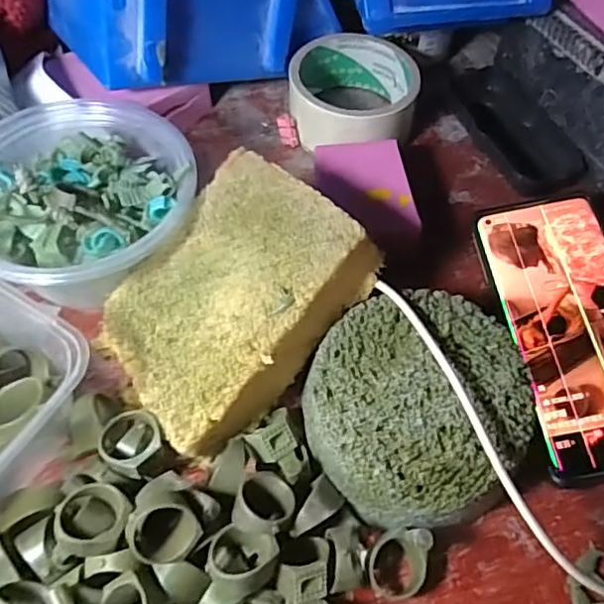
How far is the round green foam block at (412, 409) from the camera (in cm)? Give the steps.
Edge pixels: (418, 289), (418, 526)
Actual span ≈ 11.4 cm
Apparent span = 526 - 289 = 237 px
Focal length ≈ 580 px
Distance = focal length * actual span / apparent span = 580 * 11.4 / 237 = 27.9 cm
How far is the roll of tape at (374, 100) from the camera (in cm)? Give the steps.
Edge pixels: (288, 92), (420, 92)
Actual span ≈ 9.0 cm
Apparent span = 420 - 288 = 132 px
Distance = focal length * actual span / apparent span = 580 * 9.0 / 132 = 39.5 cm
